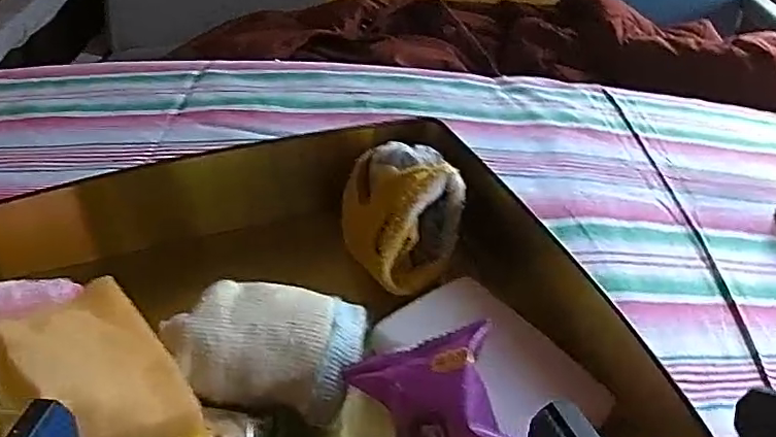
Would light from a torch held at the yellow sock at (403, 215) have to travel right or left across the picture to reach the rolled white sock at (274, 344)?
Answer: left
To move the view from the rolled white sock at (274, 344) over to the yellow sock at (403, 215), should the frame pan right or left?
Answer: right
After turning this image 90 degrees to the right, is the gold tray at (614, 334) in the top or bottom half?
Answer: bottom
